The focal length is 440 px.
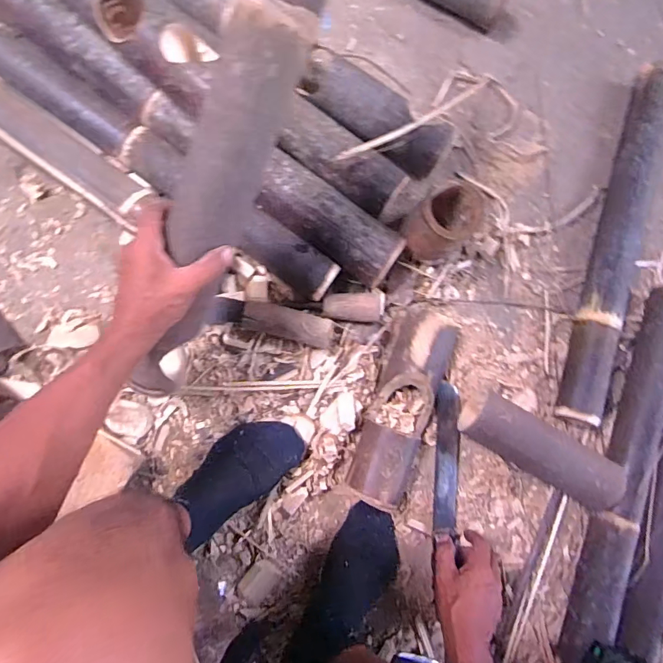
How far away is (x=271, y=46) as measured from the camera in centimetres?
37.2

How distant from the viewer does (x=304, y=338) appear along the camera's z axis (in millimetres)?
611

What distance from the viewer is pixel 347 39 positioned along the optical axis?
723 mm

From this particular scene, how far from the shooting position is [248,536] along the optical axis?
613 mm

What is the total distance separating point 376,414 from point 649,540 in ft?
1.359

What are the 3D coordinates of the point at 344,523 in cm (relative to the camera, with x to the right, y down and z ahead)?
(1.8, 27.5, 63.6)

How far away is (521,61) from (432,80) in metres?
0.165

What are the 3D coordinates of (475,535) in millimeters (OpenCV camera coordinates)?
(196, 279, 606)

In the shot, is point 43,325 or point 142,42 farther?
point 43,325

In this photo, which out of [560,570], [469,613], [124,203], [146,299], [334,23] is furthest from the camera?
[334,23]

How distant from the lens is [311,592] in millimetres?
615

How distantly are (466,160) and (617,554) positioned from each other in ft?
2.029

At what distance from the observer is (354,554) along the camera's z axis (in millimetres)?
629

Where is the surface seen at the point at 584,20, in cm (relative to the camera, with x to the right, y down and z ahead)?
(44.0, -54.2, 77.4)

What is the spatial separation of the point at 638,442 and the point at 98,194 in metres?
0.836

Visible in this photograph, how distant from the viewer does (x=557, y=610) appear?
644mm

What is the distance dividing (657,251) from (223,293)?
0.702m

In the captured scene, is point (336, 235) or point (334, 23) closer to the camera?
point (336, 235)

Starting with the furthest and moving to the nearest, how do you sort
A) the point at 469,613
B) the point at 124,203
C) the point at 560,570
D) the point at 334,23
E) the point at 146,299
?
the point at 334,23 → the point at 560,570 → the point at 124,203 → the point at 469,613 → the point at 146,299

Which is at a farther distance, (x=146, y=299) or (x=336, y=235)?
(x=336, y=235)

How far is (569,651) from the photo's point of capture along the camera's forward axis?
0.600m

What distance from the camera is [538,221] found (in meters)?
0.726

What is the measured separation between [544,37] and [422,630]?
0.965 m
